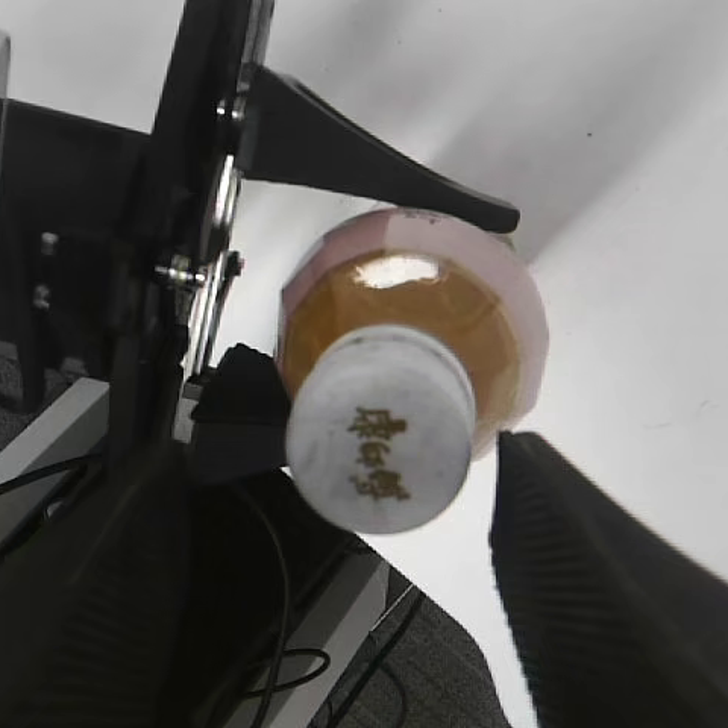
### How far the fingers are from the cap at (x=382, y=431)?
A: 4 cm
B: 2 cm
B

